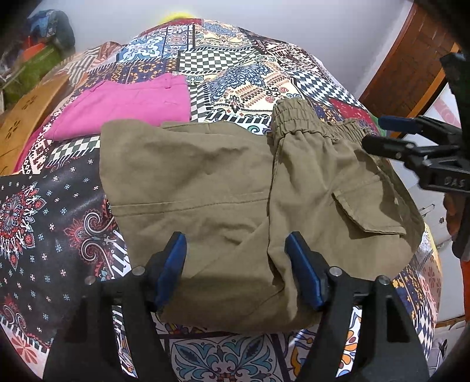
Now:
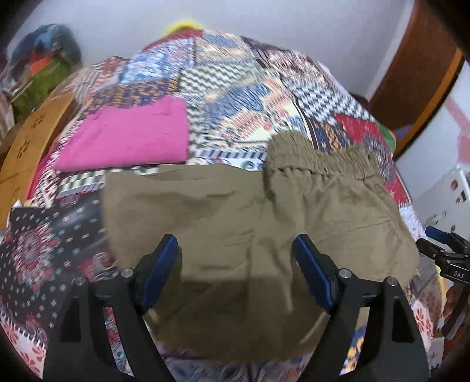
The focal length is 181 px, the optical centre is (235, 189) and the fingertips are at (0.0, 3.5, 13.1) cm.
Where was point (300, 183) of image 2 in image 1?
[314, 146]
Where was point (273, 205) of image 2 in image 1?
[285, 165]
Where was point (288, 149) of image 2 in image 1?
[297, 114]
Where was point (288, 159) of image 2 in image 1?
[299, 123]
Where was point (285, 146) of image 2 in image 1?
[294, 111]
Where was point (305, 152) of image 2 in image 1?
[313, 118]
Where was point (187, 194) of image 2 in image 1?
[197, 146]
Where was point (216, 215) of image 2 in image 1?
[230, 170]
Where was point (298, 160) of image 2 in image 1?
[308, 125]
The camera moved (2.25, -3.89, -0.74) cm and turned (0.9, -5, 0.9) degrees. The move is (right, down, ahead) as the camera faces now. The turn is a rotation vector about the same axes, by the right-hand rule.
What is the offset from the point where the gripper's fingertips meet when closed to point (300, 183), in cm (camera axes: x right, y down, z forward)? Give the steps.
Match in image 1: (314, 146)
Lens distortion: too large to triangulate
Depth ≈ 15.0 cm
Right of the camera ≈ 5.6 cm
Down from the camera ≈ -0.5 cm
Offset = (right, down, depth) − fingertips = (5.6, -0.5, 15.0) − (0.0, 3.5, 13.1) = (5.6, -4.0, 1.9) cm
If I closed now, would that point be between the fingertips? no
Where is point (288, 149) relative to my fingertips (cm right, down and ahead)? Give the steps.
Match in image 1: (297, 114)
Lens distortion: too large to triangulate
Depth ≈ 16.4 cm
Right of the camera ≈ 5.1 cm
Down from the camera ≈ -3.8 cm
Offset = (right, down, depth) − fingertips = (5.1, -3.8, 16.4) − (0.0, 3.5, 13.1) = (5.1, -7.3, 3.3) cm
If I closed now, would that point be between the fingertips? no
